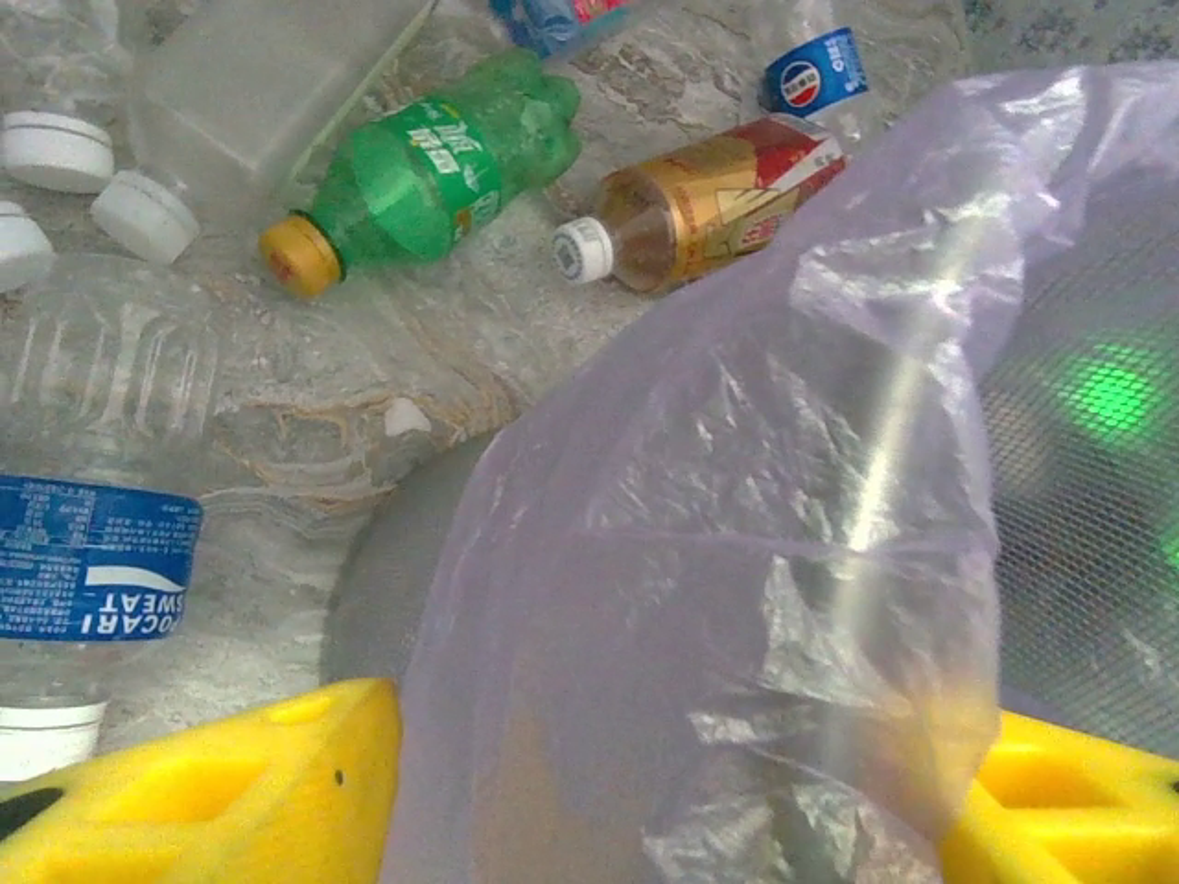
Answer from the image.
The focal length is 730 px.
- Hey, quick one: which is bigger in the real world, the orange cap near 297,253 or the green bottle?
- The green bottle.
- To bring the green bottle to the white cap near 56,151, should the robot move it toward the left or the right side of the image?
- Left.
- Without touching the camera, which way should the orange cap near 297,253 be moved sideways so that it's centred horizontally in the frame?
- Right.
